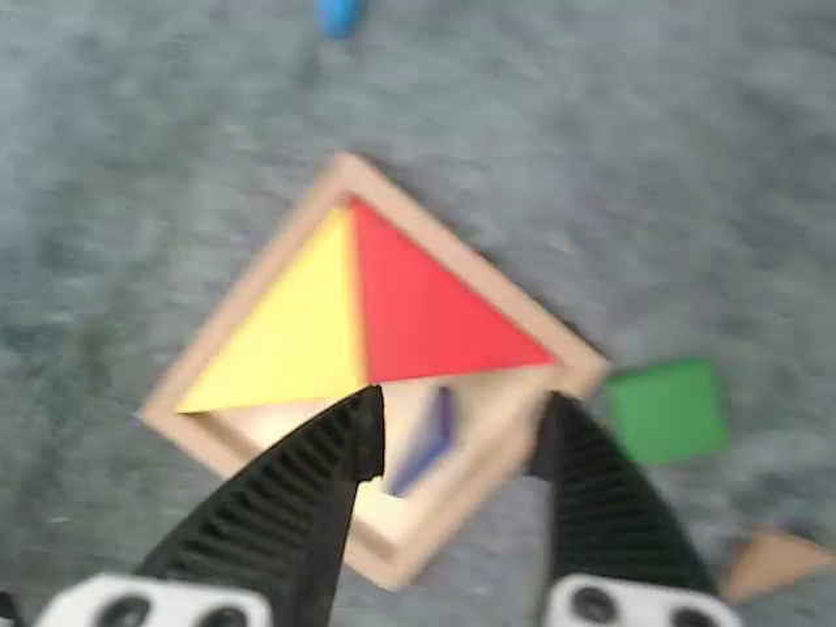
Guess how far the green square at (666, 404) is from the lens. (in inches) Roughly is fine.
8 in

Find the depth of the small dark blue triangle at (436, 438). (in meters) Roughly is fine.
0.20 m

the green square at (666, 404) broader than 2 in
nope

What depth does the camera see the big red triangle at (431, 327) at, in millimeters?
207 mm

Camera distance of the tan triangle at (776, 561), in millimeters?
228 mm

